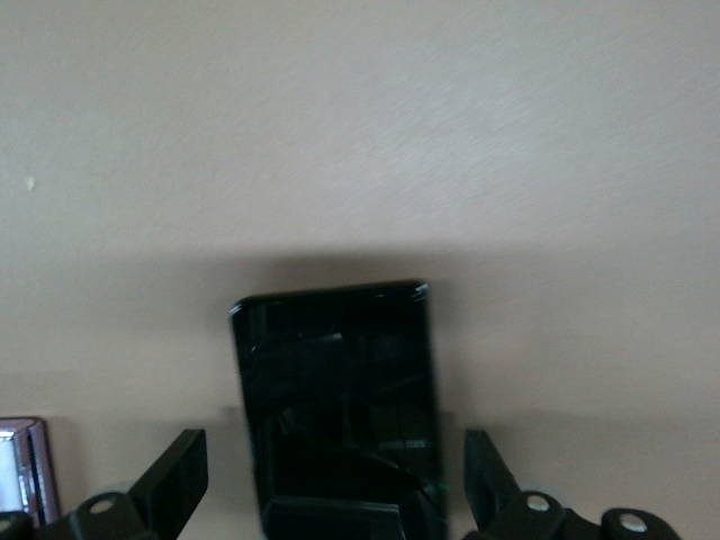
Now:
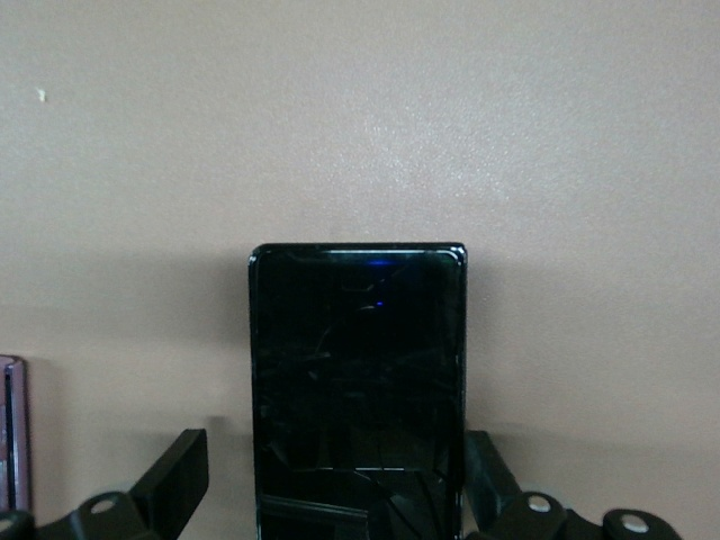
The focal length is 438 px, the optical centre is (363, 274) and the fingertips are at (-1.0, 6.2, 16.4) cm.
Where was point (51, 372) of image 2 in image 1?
[68, 428]
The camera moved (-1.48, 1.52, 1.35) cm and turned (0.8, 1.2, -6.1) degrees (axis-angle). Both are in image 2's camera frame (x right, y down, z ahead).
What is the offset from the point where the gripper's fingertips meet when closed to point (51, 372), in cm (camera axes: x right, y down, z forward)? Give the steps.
In image 1: (68, 428)
Lens distortion: small
Corrected for the turn = (68, 428) rotated by (-0.8, -1.2, 6.1) degrees = (38, 404)
Disparity in y = 404 - 372 = 32 px
Pixels from centre = 404 - 274 = 130 px
Depth = (focal length * move down - pixels from centre * move ahead) / disparity = (438 * 1.52 - 130 * 1.35) / 32 = (665.76 - 175.5) / 32 = 490.26 / 32 = 15.3 cm
Right of the camera ≈ -11.1 cm
Down from the camera ≈ 3.5 cm
Offset = (right, down, depth) - fingertips = (-11.1, 3.5, 15.3) - (-1.0, 6.2, 16.4) = (-10.1, -2.7, -1.1) cm
Between the fingers? no
